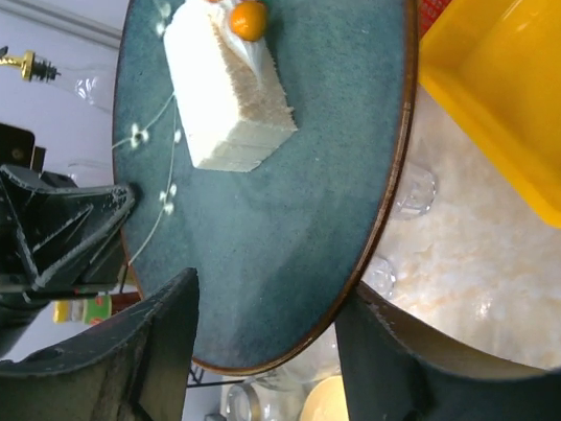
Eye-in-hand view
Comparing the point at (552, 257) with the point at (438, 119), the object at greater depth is the point at (438, 119).
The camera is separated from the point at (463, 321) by 41.9 centimetres.
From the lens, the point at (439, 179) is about 46.7 centimetres away.
